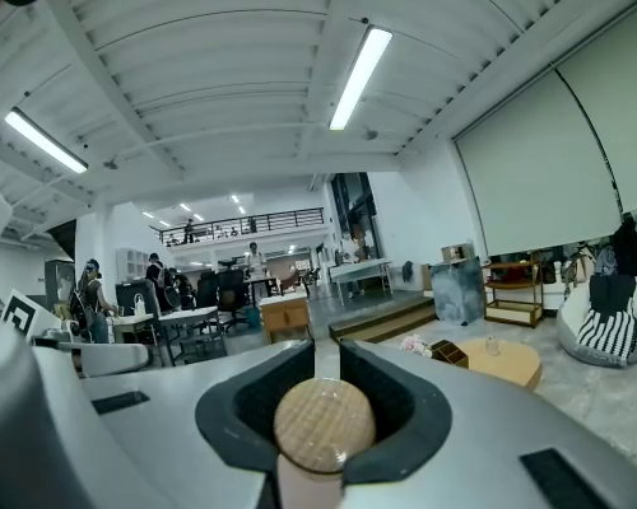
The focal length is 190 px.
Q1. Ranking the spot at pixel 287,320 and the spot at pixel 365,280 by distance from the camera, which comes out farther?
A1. spot at pixel 365,280

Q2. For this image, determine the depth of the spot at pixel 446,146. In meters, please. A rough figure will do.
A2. 2.3

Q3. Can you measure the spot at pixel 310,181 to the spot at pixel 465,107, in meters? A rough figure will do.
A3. 4.3

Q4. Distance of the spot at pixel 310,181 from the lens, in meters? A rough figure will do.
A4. 5.4

